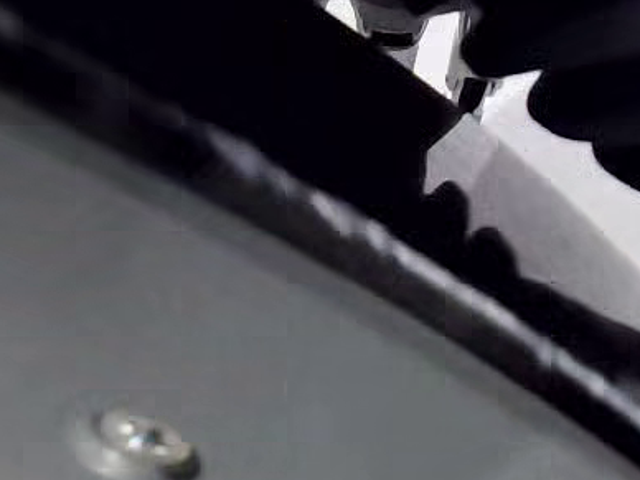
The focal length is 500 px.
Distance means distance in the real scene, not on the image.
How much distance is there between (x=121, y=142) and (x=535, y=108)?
0.055 meters

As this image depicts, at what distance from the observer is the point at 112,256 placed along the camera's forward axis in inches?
1.51

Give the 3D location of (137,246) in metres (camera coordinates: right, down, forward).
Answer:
(-0.012, 0.000, 0.038)

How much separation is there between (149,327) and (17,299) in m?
0.010

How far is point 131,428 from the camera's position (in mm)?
47

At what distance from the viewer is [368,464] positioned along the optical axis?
4.1 cm

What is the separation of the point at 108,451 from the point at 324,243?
31 mm

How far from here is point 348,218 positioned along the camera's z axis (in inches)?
1.44

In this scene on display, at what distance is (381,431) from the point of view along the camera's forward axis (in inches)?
1.54

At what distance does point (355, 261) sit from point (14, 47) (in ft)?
0.085

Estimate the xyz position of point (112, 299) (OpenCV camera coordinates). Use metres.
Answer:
(-0.015, 0.004, 0.040)

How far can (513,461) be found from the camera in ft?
0.122

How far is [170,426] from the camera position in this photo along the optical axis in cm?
4.5

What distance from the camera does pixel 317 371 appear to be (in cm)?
3.8

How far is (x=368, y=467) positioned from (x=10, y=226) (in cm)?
3.2

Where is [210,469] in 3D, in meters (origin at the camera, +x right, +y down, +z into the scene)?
(-0.009, 0.020, 0.047)

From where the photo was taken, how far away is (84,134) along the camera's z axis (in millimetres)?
35
